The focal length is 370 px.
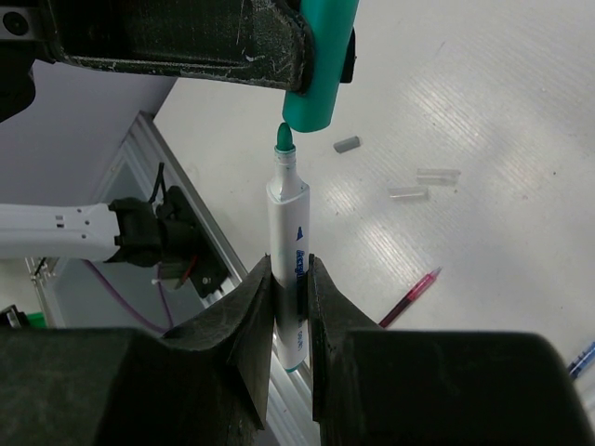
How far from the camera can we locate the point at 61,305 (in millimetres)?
860

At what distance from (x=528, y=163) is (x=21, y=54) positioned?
395mm

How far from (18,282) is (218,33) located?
1.839m

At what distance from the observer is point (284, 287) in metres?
0.124

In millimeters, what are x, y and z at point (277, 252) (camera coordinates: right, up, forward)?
(-8, -10, 114)

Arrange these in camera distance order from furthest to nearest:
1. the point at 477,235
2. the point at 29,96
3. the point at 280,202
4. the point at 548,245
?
the point at 477,235 > the point at 548,245 > the point at 29,96 > the point at 280,202

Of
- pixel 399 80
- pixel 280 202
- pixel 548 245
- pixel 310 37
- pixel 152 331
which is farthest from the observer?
pixel 152 331

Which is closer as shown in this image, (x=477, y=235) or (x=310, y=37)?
(x=310, y=37)

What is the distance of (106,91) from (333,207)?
1.581ft

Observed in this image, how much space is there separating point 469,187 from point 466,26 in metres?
0.174

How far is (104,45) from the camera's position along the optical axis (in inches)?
4.32

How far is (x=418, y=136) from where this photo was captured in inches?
16.04

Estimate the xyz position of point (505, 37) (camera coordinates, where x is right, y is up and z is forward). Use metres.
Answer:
(0.202, 0.185, 0.364)

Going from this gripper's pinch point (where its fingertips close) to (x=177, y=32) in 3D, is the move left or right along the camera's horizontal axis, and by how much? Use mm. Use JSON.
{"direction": "left", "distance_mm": 29}

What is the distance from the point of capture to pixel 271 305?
12.2 cm

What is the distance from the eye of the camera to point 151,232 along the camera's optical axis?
1.636 feet

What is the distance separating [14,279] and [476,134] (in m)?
1.799

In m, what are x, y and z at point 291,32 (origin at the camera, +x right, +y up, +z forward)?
(-0.003, 0.039, 0.076)

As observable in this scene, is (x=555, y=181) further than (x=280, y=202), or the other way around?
(x=555, y=181)

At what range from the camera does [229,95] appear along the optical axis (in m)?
0.583

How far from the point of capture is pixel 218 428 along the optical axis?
0.064 metres

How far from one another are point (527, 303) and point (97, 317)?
78.6cm

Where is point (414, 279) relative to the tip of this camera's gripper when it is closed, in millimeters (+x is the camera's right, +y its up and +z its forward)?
(126, -46, 252)

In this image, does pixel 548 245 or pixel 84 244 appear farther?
pixel 84 244

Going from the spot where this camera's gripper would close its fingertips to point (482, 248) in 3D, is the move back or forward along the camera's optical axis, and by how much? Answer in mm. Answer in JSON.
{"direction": "forward", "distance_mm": 215}

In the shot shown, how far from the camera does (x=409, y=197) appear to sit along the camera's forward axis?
16.12 inches

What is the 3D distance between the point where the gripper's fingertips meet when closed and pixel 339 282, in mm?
313
